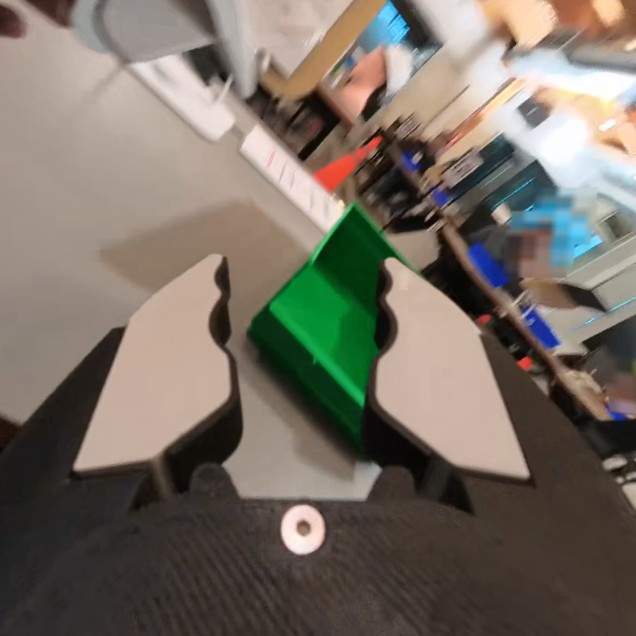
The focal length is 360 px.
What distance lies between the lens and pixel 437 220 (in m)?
4.67

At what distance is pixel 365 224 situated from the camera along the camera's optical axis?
21.20 inches

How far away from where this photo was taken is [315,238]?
0.62 metres

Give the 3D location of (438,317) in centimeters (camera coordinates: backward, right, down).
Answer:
(-10.0, 3.3, -0.1)

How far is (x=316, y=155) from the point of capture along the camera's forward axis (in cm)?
427.6

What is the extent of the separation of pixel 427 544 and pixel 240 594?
0.082 feet

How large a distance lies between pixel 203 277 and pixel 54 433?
0.06 metres

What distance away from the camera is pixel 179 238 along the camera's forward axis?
1.131ft

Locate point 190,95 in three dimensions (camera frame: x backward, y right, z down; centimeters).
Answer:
(-54.0, -20.7, -36.5)

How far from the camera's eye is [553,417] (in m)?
0.08

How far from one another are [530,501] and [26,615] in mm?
71

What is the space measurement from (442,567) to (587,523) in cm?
2.7

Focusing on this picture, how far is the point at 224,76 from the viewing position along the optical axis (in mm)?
541

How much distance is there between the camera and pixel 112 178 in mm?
317

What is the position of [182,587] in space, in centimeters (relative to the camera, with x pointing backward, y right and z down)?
(-4.8, -1.7, 3.3)

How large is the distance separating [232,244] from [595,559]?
39.8 centimetres

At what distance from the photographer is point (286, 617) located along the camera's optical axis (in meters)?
0.05
